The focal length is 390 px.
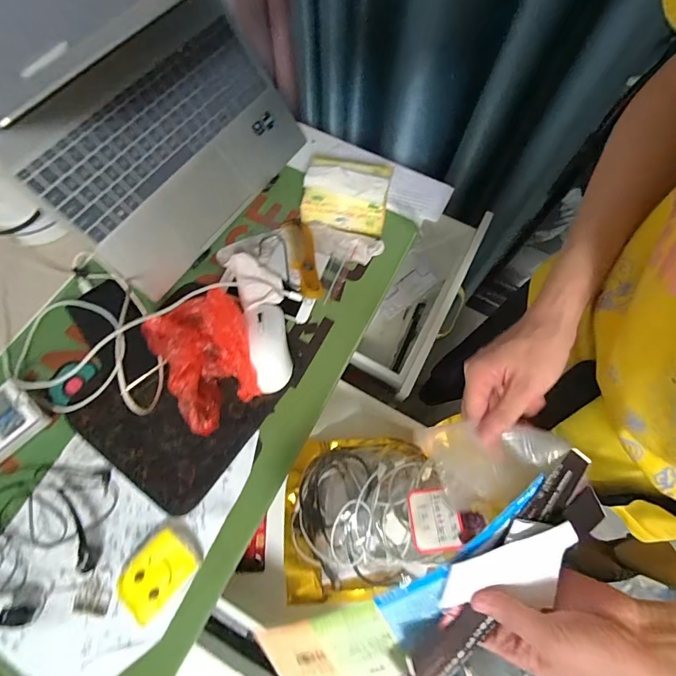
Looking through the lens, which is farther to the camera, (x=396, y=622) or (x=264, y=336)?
(x=264, y=336)

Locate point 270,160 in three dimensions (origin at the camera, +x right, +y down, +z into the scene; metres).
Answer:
(-0.109, -0.291, 0.615)

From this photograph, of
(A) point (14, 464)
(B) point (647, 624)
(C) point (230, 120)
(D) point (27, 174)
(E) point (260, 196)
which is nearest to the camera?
(B) point (647, 624)

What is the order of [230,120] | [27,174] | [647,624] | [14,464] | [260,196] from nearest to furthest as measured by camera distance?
[647,624], [27,174], [14,464], [230,120], [260,196]

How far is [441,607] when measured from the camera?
0.291 metres

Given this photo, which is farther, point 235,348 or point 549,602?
point 235,348

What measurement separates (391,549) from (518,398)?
0.279 meters

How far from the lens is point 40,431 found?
0.485 meters

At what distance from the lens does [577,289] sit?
0.295 metres

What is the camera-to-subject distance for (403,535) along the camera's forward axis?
486 mm

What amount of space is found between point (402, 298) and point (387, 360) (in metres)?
0.108

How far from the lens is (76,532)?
45.5 cm

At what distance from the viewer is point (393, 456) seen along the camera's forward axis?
529 mm

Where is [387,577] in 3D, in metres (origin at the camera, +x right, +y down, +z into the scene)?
(0.060, 0.281, 0.492)

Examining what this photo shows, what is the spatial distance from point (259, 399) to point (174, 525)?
6.31 inches

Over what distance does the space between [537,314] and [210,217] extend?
462 mm

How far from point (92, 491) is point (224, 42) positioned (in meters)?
0.594

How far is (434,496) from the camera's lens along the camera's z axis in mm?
486

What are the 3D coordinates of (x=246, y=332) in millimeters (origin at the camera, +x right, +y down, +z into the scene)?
(-115, -10, 497)

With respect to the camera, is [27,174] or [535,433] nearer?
[535,433]

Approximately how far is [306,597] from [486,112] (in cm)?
73.2

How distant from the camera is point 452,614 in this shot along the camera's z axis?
291 millimetres

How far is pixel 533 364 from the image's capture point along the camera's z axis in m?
0.301
